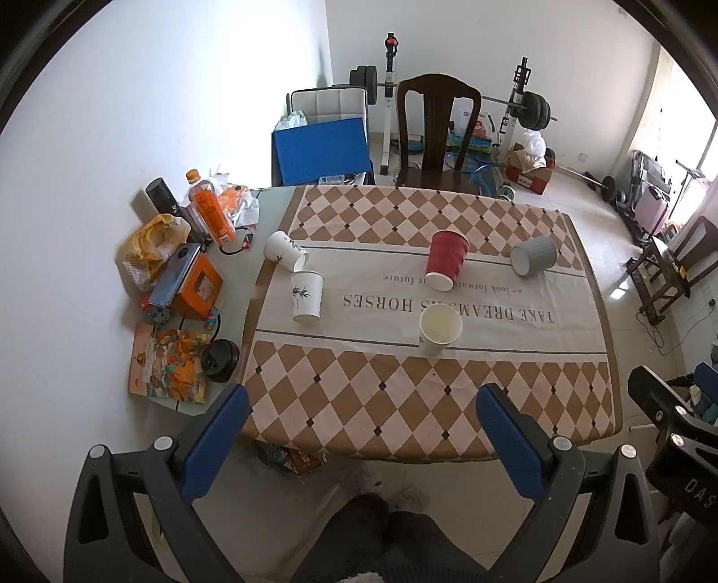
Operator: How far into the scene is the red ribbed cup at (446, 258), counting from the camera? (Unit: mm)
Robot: Estimated at 535mm.
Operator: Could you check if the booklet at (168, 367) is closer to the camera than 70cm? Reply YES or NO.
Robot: YES
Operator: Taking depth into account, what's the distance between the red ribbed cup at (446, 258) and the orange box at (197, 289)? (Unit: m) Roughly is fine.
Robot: roughly 0.52m
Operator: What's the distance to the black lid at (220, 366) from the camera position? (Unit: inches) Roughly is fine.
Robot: 18in.
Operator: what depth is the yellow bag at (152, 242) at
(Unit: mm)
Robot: Looks like 471mm.
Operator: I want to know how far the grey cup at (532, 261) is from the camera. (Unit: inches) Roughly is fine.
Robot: Roughly 21in.
